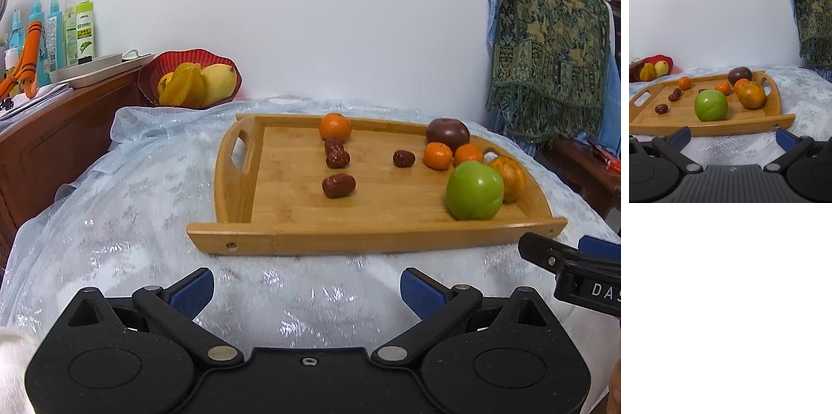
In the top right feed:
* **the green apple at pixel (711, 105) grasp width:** 57 mm
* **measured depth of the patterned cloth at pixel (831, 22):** 522 mm
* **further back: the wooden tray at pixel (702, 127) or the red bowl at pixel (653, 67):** the red bowl
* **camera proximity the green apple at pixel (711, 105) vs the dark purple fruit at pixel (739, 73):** the green apple
